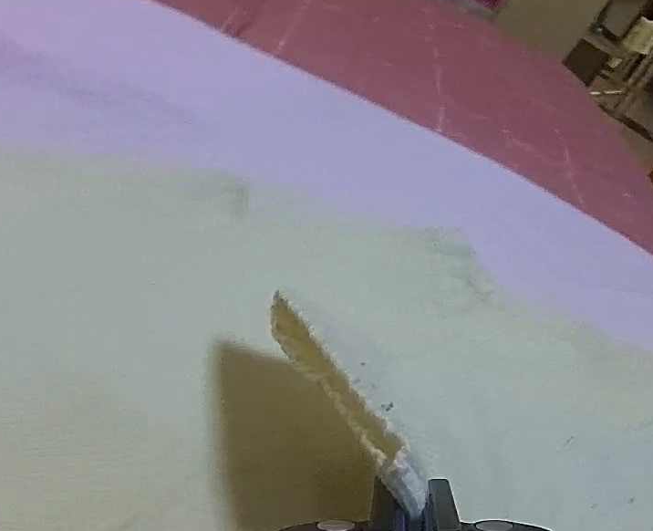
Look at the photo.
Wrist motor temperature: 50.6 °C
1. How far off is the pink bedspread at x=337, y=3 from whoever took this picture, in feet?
4.6 feet.
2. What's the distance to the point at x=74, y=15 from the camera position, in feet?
0.8 feet.
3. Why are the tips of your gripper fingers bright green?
They aren't green; they're dark grey or black.
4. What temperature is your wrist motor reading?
50.6 °C
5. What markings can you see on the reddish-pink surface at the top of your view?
Thin, pale crease-like lines
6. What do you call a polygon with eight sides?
A polygon with eight sides is called an octagon.
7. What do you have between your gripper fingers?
I'm holding a thin, folded piece of cloth-like material with a pale, rough edge.
